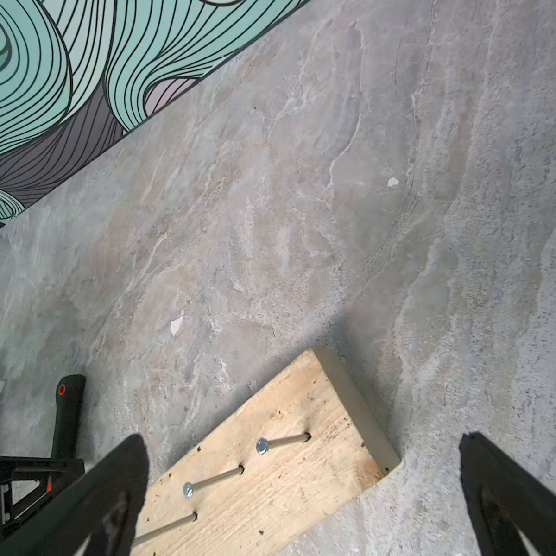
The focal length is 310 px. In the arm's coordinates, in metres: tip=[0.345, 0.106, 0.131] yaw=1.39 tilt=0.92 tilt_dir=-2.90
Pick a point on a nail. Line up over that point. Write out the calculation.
Nail: pixel (263, 445)
Going straight down, the gripper lands at: (393, 425)
Gap right in the picture ≈ -0.044 m
Gap up in the picture ≈ -0.005 m
Picture right, in the arm's axes = (cos(yaw), sin(yaw)) = (cos(1.39), sin(1.39)) = (0.180, 0.984)
Picture up, in the arm's axes = (-sin(yaw), cos(yaw)) = (-0.984, 0.180)
Move = gap right × picture right + gap up × picture up = -0.044 × (0.180, 0.984) + (-0.005) × (-0.984, 0.180) = (-0.003, -0.044) m
New position = tip + move = (0.345, 0.106) + (-0.003, -0.044) = (0.342, 0.062) m
Length of the move = √((-0.003)² + (-0.044)²) = 0.044 m
Lined up already (within 0.02 m)? 0.044 ≥ 0.02, so no
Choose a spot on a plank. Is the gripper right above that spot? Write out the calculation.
Plank: pixel (297, 483)
Going straight down, the gripper lands at: (393, 425)
Gap right in the picture ≈ -0.051 m
Gap up in the picture ≈ -0.030 m
Picture right, in the arm's axes = (cos(yaw), sin(yaw)) = (cos(1.39), sin(1.39)) = (0.180, 0.984)
Picture up, in the arm's axes = (-sin(yaw), cos(yaw)) = (-0.984, 0.180)
Move = gap right × picture right + gap up × picture up = -0.051 × (0.180, 0.984) + (-0.030) × (-0.984, 0.180) = (0.020, -0.056) m
New position = tip + move = (0.345, 0.106) + (0.020, -0.056) = (0.365, 0.050) m
Length of the move = √(0.020² + (-0.056)²) = 0.059 m
Lined up (within 0.02 m)? 0.059 ≥ 0.02, so no
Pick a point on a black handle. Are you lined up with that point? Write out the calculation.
Black handle: pixel (68, 394)
Going straight down, the gripper lands at: (393, 425)
Gap right in the picture ≈ -0.358 m
Gap up in the picture ≈ 0.016 m
Picture right, in the arm's axes = (cos(yaw), sin(yaw)) = (cos(1.39), sin(1.39)) = (0.180, 0.984)
Picture up, in the arm's axes = (-sin(yaw), cos(yaw)) = (-0.984, 0.180)
Move = gap right × picture right + gap up × picture up = -0.358 × (0.180, 0.984) + 0.016 × (-0.984, 0.180) = (-0.080, -0.349) m
New position = tip + move = (0.345, 0.106) + (-0.080, -0.349) = (0.265, -0.243) m
Length of the move = √((-0.080)² + (-0.349)²) = 0.358 m
Lined up (within 0.02 m)? 0.358 ≥ 0.02, so no
